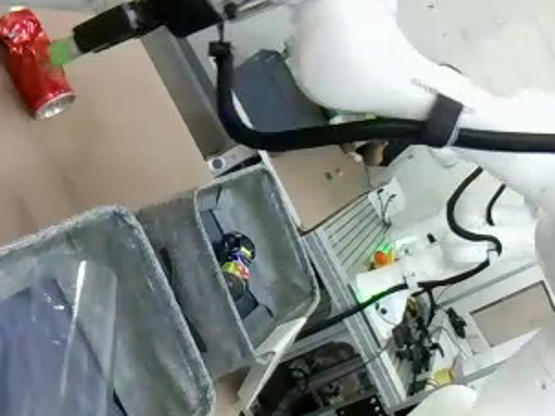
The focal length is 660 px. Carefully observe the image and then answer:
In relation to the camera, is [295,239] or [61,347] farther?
[295,239]

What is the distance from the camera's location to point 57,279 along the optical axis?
0.55 metres

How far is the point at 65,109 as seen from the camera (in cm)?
71.3

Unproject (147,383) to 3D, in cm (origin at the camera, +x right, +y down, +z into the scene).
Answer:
(-12.1, 16.2, 58.9)

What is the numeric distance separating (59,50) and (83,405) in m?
0.36

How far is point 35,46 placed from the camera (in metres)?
0.64

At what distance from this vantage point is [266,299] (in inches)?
36.06

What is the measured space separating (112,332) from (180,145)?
434 mm

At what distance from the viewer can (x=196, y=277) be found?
694mm

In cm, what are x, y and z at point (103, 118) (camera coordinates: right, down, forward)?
(-21.4, -11.6, 80.5)

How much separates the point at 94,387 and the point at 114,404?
27 millimetres

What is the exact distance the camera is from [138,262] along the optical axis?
0.56m

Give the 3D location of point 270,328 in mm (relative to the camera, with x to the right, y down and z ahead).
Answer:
(-9, 159, 861)

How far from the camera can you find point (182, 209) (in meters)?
0.69

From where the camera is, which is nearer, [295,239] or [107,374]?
[107,374]

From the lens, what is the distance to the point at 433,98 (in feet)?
1.72

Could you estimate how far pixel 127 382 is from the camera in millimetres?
583

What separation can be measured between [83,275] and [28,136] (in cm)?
18.2

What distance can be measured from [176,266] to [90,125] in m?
0.21

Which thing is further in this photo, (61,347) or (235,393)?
(235,393)

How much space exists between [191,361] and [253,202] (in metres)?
0.39
